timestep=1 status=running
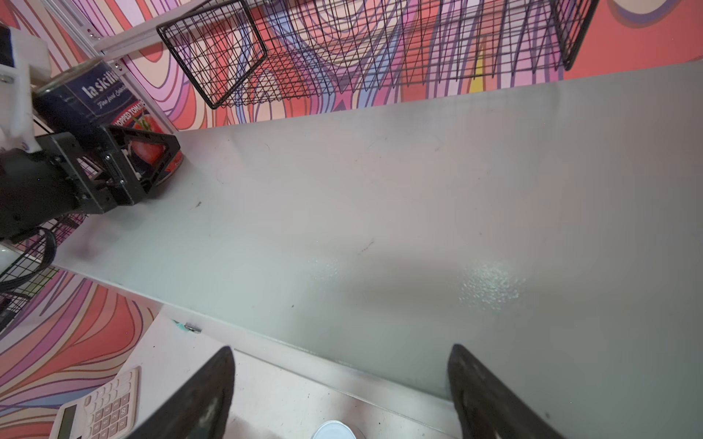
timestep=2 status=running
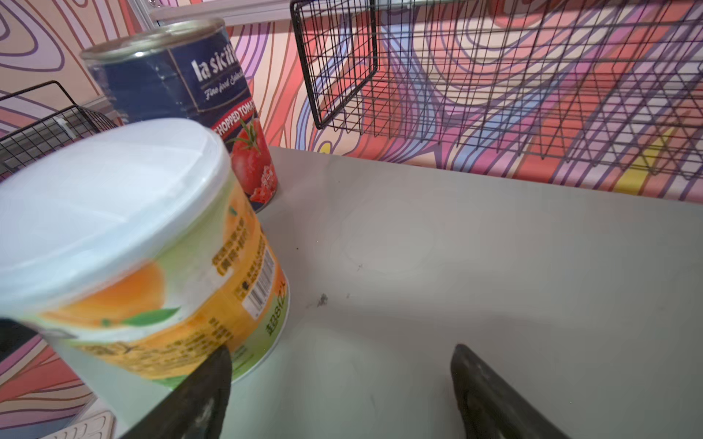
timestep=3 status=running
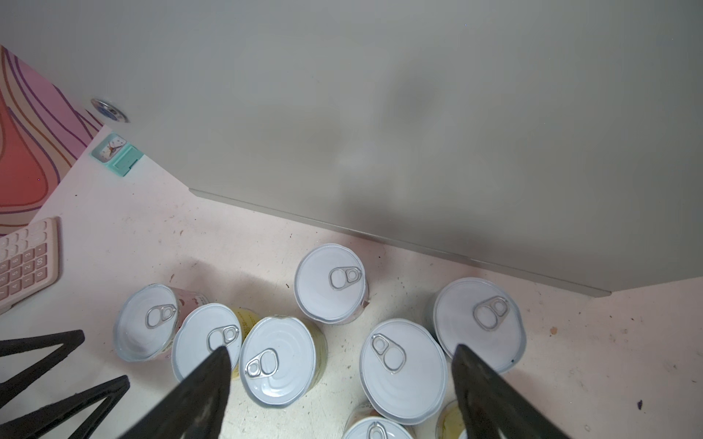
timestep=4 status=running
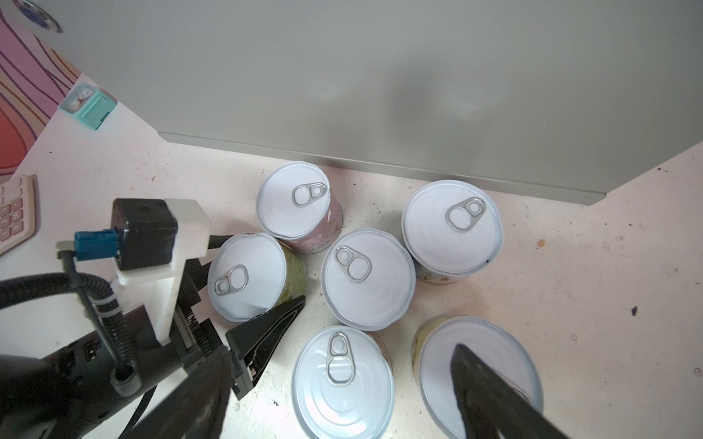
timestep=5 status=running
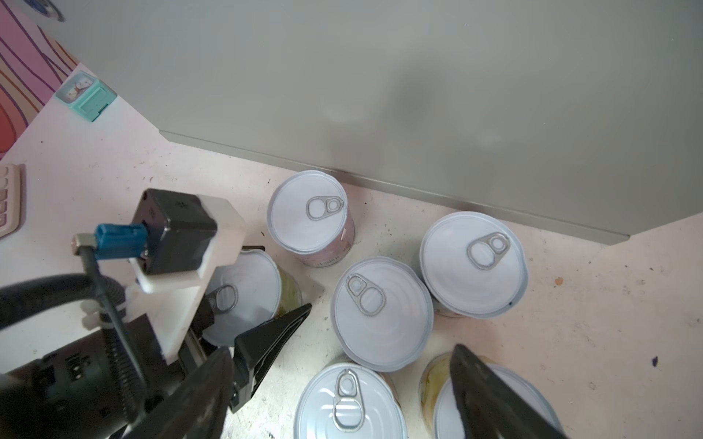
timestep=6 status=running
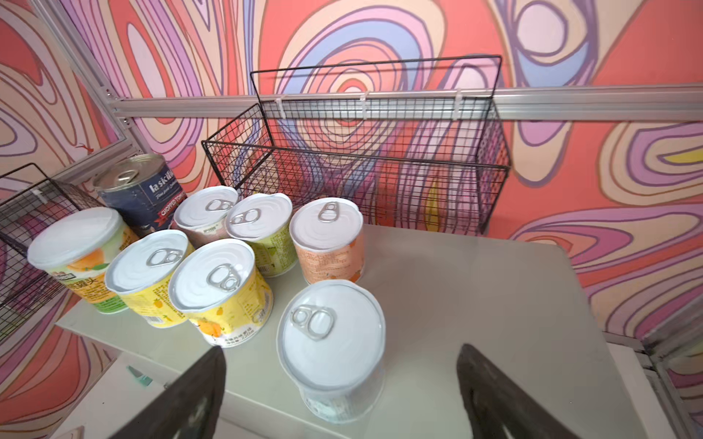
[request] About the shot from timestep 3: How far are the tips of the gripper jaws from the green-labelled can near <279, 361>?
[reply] About 16.5 cm.
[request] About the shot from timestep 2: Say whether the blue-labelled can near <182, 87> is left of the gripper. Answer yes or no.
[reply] Yes.
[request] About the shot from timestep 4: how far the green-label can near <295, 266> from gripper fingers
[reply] approx 14.5 cm
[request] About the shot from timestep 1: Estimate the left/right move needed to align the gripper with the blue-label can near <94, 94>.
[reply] For the blue-label can near <94, 94>: 21.4 cm to the left.
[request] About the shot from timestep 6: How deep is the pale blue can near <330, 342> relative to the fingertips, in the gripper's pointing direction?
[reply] The pale blue can near <330, 342> is 5.0 cm ahead.
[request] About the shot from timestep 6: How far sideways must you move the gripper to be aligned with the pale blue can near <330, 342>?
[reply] It's 0.3 cm to the left.
